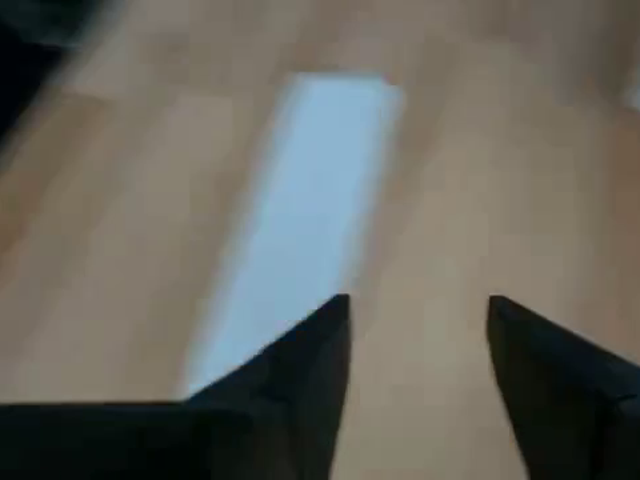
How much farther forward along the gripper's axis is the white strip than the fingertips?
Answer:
88 millimeters
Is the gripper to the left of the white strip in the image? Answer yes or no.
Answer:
No
